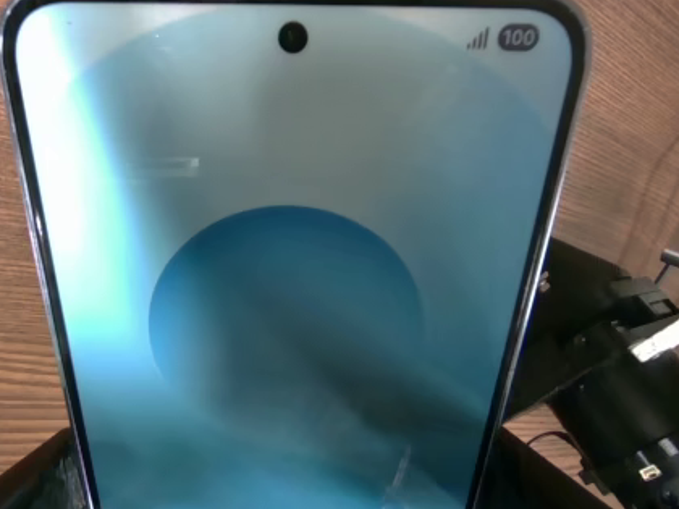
The move that takes the tool tip to the phone at pixel (290, 143), in its own frame, is 0.1 inches to the right, 2.3 inches up and 0.2 inches back.
